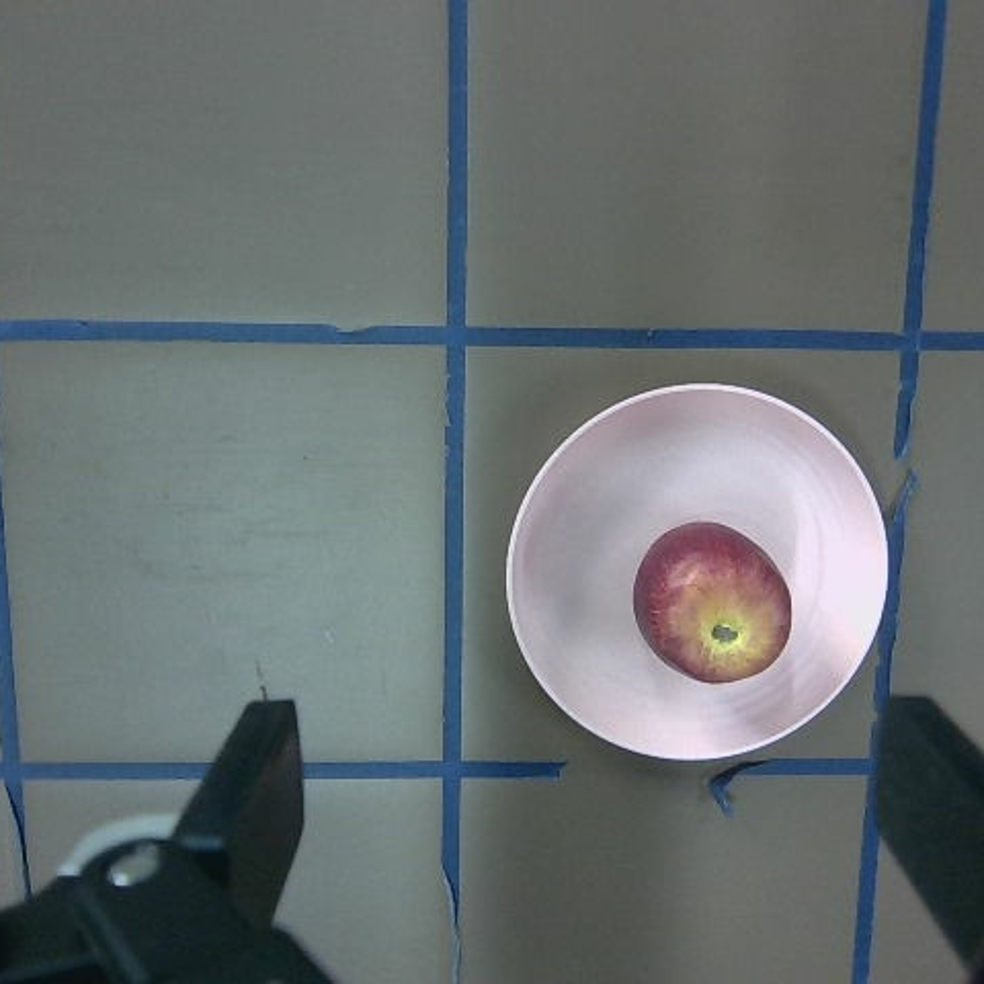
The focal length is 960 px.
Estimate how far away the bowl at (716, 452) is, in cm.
49.4
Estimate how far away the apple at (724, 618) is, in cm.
45.1
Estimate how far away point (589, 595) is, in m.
0.509
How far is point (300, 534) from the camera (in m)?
0.503
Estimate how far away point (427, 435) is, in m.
0.499
